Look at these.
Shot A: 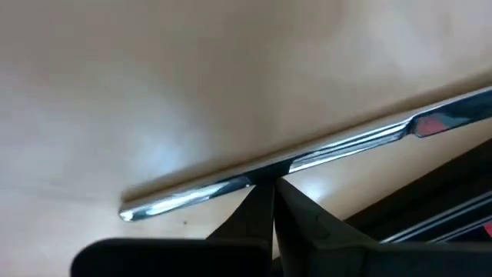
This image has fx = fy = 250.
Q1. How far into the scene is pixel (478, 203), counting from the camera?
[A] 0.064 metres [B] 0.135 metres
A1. [B] 0.135 metres

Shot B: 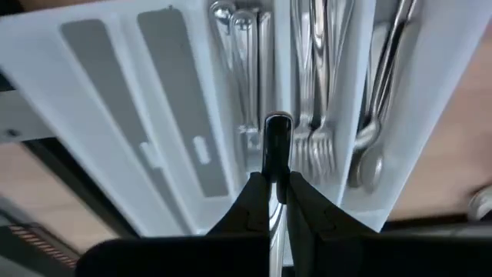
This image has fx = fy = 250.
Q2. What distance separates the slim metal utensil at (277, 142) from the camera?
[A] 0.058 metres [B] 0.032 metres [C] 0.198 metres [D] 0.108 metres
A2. [D] 0.108 metres

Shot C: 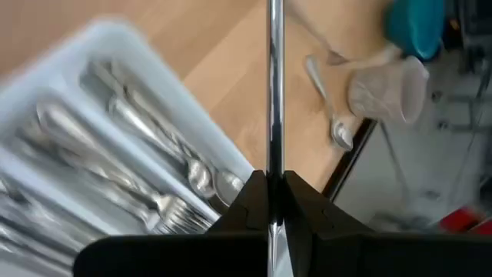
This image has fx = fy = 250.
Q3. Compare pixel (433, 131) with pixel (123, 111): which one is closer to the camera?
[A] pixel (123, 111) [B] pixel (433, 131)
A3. [A] pixel (123, 111)

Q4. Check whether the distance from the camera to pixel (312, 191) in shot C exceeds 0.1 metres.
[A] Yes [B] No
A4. [B] No

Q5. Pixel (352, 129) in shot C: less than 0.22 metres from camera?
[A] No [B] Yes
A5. [A] No

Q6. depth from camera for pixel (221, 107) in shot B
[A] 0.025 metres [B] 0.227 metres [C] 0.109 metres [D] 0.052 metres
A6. [B] 0.227 metres

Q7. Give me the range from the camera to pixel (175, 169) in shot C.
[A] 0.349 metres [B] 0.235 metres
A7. [B] 0.235 metres

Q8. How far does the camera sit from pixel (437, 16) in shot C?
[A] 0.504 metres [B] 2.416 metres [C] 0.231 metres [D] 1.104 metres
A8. [A] 0.504 metres

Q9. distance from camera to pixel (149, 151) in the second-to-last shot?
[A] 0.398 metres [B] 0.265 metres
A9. [B] 0.265 metres

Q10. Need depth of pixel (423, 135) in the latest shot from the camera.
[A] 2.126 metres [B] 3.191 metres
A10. [B] 3.191 metres

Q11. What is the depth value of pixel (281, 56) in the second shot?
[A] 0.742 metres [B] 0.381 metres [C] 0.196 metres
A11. [C] 0.196 metres

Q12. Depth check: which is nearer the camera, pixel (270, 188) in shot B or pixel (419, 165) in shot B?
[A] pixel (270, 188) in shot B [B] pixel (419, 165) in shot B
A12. [A] pixel (270, 188) in shot B

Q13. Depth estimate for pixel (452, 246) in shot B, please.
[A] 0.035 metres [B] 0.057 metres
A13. [A] 0.035 metres

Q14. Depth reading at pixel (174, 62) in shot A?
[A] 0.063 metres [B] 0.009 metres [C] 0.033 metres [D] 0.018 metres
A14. [A] 0.063 metres

